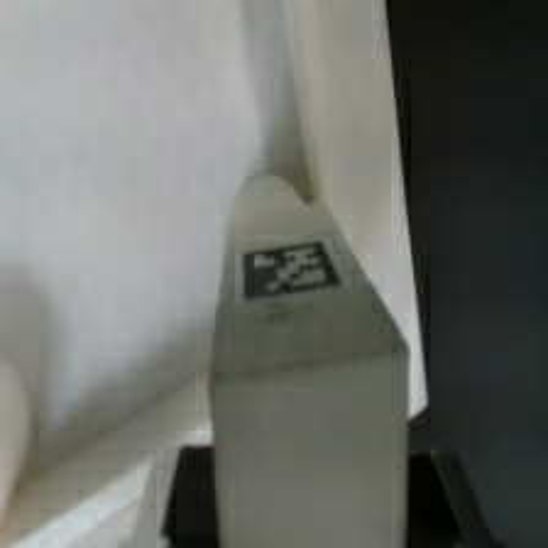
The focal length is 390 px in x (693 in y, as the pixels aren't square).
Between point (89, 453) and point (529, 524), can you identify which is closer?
point (89, 453)

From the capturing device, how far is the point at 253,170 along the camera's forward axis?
0.473ft

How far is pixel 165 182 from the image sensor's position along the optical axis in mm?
141

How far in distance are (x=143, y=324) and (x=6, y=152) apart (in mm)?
56

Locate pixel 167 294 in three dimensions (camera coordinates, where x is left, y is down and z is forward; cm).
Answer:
(4.2, 0.5, 14.7)

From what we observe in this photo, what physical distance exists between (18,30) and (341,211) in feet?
0.364

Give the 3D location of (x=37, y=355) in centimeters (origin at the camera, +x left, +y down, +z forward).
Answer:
(8.9, 1.8, 14.4)

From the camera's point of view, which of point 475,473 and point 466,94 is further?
point 475,473

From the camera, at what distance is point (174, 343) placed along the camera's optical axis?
0.493 ft

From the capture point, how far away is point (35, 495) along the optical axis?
138 mm

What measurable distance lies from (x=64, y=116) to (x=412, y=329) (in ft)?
0.417

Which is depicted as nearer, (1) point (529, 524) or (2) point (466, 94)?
(2) point (466, 94)

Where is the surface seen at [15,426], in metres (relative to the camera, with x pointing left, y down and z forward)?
(0.096, 0.033, 0.142)

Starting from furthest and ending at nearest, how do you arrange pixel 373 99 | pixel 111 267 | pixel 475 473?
pixel 475 473
pixel 111 267
pixel 373 99

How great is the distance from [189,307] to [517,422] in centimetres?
15.4

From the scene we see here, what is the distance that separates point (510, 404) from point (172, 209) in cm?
15.9

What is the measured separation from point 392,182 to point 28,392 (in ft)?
0.457

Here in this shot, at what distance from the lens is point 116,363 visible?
0.486 ft

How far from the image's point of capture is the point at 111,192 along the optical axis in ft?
0.454

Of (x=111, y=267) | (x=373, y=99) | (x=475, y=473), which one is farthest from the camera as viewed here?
(x=475, y=473)

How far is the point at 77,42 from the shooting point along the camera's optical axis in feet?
0.425

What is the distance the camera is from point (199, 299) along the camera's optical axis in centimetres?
14.9

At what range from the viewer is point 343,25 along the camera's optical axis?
11.7 cm
